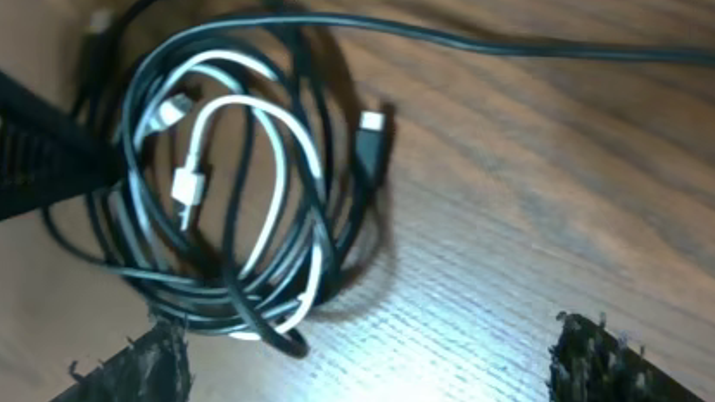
Question: Answer this for the image: the point at [455, 106] closer to the camera than the point at [691, 130]? (Y/N)
Answer: N

Question: Distance between the point at [244, 304] and the point at [455, 106] please
Give it in mm.
Answer: 110 millimetres

Question: Camera-to-point at [123, 287] range, in mm?
Answer: 273 millimetres

